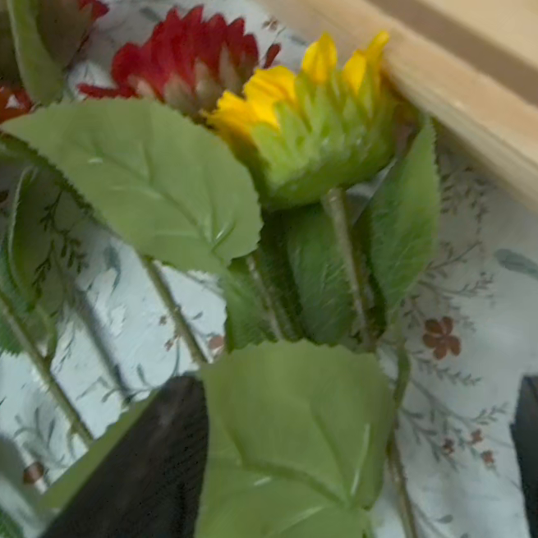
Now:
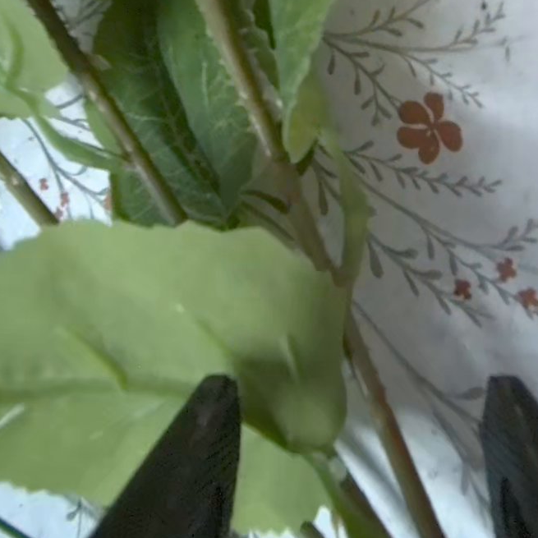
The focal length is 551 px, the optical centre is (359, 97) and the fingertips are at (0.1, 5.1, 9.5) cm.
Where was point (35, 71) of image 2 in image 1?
[231, 245]
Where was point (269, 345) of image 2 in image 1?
[355, 432]
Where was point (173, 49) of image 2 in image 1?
[299, 251]
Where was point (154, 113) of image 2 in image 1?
[277, 287]
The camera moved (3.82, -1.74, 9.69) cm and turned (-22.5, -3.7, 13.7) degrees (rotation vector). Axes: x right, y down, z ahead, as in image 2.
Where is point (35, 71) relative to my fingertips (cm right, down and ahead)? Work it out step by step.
Same point in image 1: (231, 245)
Lens distortion: small
Without the rotation = (231, 245) rotated by (22.5, 3.7, -13.7) degrees = (283, 47)
Shift in x = 283 − 35 = 248 px
Pixels from centre = 283 − 359 = -76 px
Depth = (focal length × move right − pixels from centre × move ahead) ÷ shift = (551 × 3.82 − (-76) × 9.69) ÷ 248 = (2104.82 − (-736.44)) ÷ 248 = 2841.26 ÷ 248 = 11.5 cm
Right of the camera = (x − centre x) × depth ÷ focal length = (35 − 359) × 11.5 ÷ 551 = -6.8 cm
Down from the camera = (y − centre y) × depth ÷ focal length = (71 − 97) × 11.5 ÷ 551 = -0.5 cm
From the fingertips = (right, down, depth) − fingertips = (-6.8, -0.5, 11.5) − (0.1, 5.1, 9.5) = (-6.9, -5.6, 2.0) cm
Between the fingers? no
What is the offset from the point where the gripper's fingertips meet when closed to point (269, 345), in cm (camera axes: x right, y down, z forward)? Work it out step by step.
Same point in image 1: (355, 432)
Lens distortion: small, but non-square pixels can throw off triangulation
Depth by eye ≈ 9.0 cm
Right of the camera ≈ -1.5 cm
Down from the camera ≈ 3.8 cm
From the fingertips = (right, down, depth) − fingertips = (-1.5, 3.8, 9.0) − (0.1, 5.1, 9.5) = (-1.6, -1.3, -0.5) cm
Between the fingers? maybe
